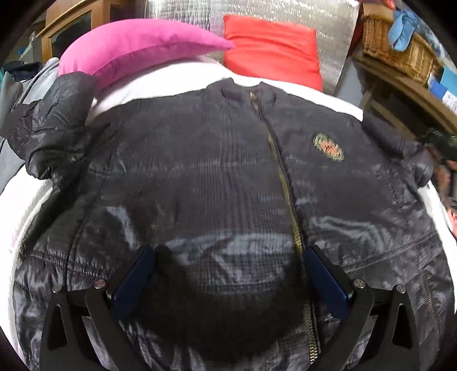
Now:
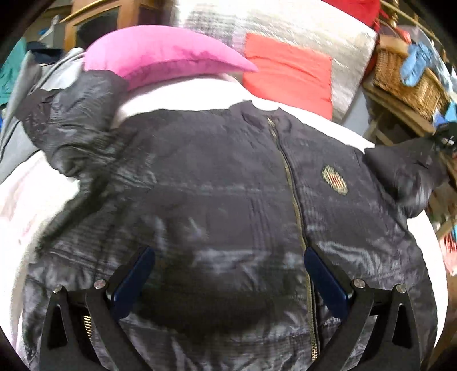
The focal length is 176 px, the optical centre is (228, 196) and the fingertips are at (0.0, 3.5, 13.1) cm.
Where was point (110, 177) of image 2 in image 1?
[82, 172]
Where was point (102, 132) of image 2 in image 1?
[70, 130]
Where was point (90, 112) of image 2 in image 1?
[60, 114]
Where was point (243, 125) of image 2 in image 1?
[222, 101]
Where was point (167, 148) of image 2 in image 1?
[139, 135]
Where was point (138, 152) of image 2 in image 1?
[110, 144]
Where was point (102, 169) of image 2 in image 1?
[73, 166]
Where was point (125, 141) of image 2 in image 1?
[93, 135]
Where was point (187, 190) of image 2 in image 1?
[156, 174]
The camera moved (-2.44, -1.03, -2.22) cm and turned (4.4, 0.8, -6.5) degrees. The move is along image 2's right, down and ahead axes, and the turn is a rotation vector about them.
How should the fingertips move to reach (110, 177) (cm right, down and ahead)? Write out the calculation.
Same point in image 1: (82, 172)
Lens distortion: too large to triangulate
Depth ≈ 15.7 cm
Right of the camera ≈ -12.6 cm
Down from the camera ≈ -2.1 cm
Offset = (right, down, depth) - fingertips = (-12.6, -2.1, 15.7) - (0.0, 3.5, 13.1) = (-12.6, -5.6, 2.6) cm
Between the fingers? no
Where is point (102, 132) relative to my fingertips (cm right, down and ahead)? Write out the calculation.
Same point in image 1: (70, 130)
Lens distortion: too large to triangulate
Depth ≈ 15.0 cm
Right of the camera ≈ -14.0 cm
Down from the camera ≈ -7.1 cm
Offset = (right, down, depth) - fingertips = (-14.0, -7.1, 15.0) - (0.0, 3.5, 13.1) = (-14.0, -10.6, 1.9) cm
Between the fingers? no
